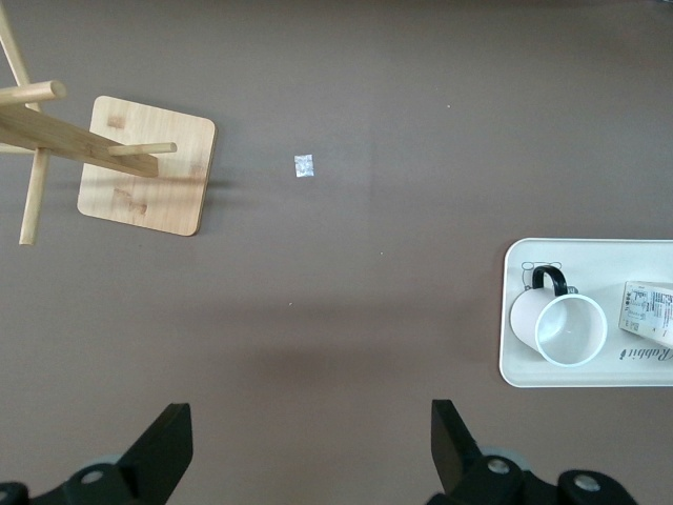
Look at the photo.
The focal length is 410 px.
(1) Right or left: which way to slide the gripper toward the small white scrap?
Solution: Left.
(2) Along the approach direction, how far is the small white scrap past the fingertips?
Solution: 0.415 metres.
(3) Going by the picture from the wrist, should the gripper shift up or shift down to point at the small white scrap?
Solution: Up.
